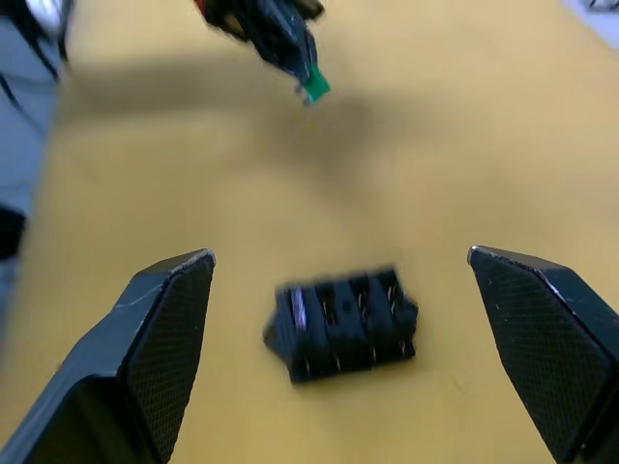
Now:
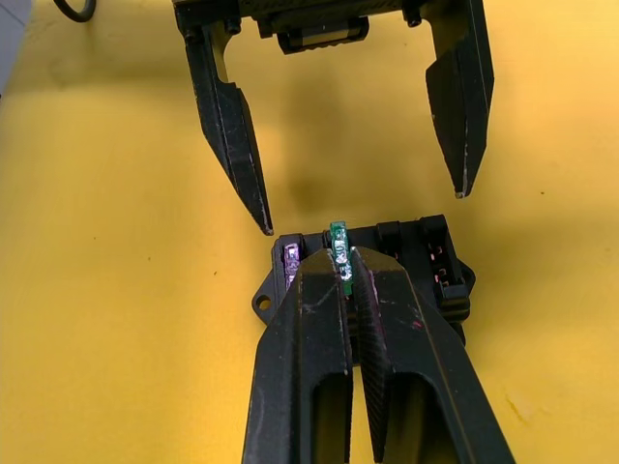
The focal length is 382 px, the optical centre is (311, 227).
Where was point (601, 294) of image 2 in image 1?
hidden
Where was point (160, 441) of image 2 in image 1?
[202, 445]
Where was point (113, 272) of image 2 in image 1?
hidden
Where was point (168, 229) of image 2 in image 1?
hidden
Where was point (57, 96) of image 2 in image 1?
[86, 187]
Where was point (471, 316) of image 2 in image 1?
[418, 333]
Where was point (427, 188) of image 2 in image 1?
[380, 245]
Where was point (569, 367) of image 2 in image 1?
[485, 362]
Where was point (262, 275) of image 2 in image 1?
[267, 316]
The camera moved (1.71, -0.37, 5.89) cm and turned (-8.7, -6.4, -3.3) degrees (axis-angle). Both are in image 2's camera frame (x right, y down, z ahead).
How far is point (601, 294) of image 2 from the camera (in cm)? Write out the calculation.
Same point in image 1: hidden, so can't triangulate
Depth by eye ≈ 14.0 cm
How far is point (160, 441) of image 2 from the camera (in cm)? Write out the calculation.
Same point in image 1: (202, 445)
Lens distortion: small
Without the rotation = (202, 445) rotated by (8.7, 6.4, 3.3) degrees = (243, 365)
Disparity in x = 243 - 160 = 83 px
Pixels from centre = 243 - 311 = -68 px
Depth = (focal length × move right - pixels from centre × move ahead) / disparity = (382 × 1.71 - (-68) × 5.89) / 83 = (653.22 - (-400.52)) / 83 = 1053.74 / 83 = 12.7 cm
